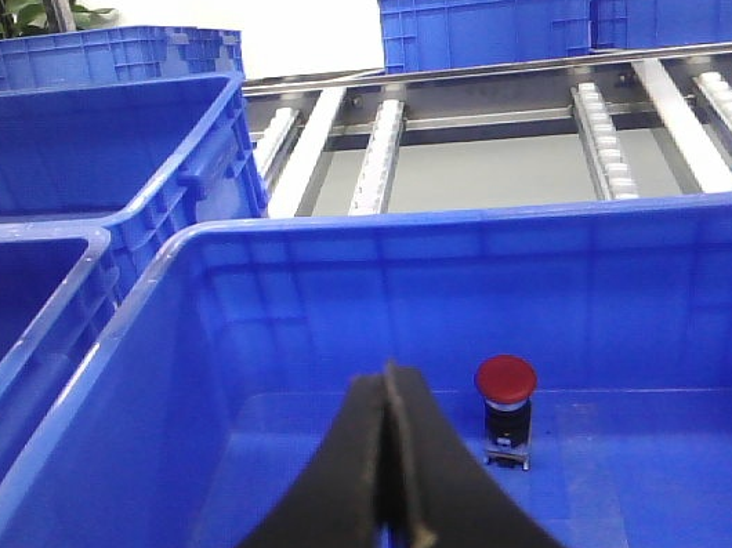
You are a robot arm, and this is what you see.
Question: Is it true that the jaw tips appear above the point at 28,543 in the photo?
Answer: Yes.

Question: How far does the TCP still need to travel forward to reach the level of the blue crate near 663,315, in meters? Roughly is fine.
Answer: 0.32 m.

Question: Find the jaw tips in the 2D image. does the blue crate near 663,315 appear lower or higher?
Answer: Higher.

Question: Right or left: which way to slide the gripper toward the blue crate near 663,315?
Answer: Right.

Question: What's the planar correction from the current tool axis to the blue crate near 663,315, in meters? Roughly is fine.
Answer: Right: 0.19 m, down: 0.14 m.

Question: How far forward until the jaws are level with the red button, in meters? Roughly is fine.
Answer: 0.28 m.

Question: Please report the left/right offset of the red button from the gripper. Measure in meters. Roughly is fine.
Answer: Right: 0.08 m.

